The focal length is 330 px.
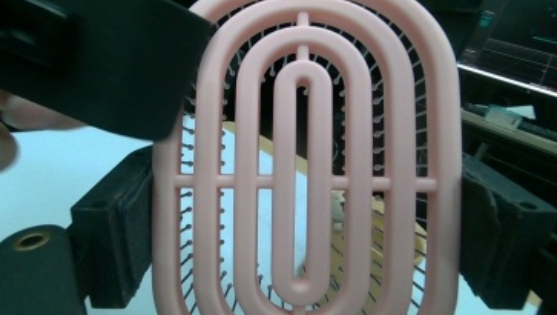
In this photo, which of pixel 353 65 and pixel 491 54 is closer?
pixel 353 65

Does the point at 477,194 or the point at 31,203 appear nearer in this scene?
the point at 477,194

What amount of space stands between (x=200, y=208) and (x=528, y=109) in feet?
4.409

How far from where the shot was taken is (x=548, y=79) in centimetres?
131.2

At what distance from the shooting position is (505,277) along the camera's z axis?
6.6 cm

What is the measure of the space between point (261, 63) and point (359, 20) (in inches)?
1.03

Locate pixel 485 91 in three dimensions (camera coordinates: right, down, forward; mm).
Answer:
(889, -284, 1452)

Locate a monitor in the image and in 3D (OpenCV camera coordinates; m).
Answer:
(533, 46), at (0.986, -0.428, 1.314)

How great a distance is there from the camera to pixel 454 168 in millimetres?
75

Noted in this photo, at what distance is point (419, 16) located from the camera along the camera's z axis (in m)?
0.079

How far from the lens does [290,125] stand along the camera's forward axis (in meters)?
0.078

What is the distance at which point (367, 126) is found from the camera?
3.00 inches

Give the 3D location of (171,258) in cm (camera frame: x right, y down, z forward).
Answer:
(-2.5, 2.4, 7.7)

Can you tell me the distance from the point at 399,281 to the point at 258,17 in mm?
71

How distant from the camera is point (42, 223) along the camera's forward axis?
0.279 m

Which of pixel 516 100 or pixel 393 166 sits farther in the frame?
pixel 516 100

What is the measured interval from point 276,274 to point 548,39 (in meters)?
1.658

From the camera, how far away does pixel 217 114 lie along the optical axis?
77mm
